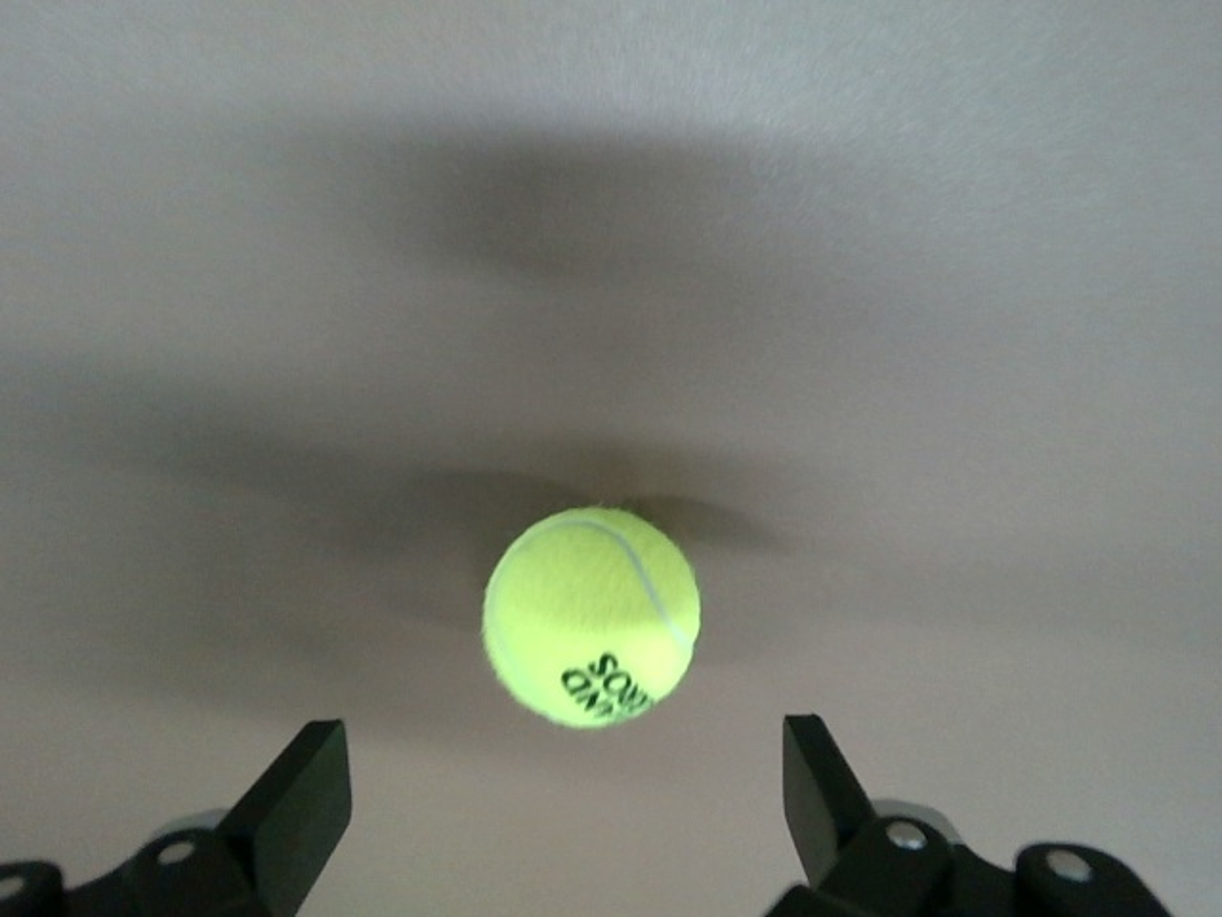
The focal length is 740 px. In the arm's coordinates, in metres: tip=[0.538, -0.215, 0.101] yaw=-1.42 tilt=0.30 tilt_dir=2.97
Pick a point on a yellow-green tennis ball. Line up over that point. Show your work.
Yellow-green tennis ball: at (592, 602)
Where the gripper would land: (589, 615)
Offset right in the image: about 0.000 m
Offset up in the image: about 0.003 m
Image right, in the arm's axes = (cos(yaw), sin(yaw)) = (cos(-1.42), sin(-1.42)) = (0.150, -0.989)
Image up, in the arm's axes = (-sin(yaw), cos(yaw)) = (0.989, 0.150)
Move = offset right * image right + offset up * image up = 0.000 * (0.150, -0.989) + 0.003 * (0.989, 0.150) = (0.003, 0.000) m
Target = tip + move = (0.538, -0.215) + (0.003, 0.000) = (0.541, -0.215) m
Distance to move = sqrt(0.003^2 + 0.000^2) = 0.003 m
Lined up to begin with (within 0.02 m)? 0.003 < 0.02, so yes
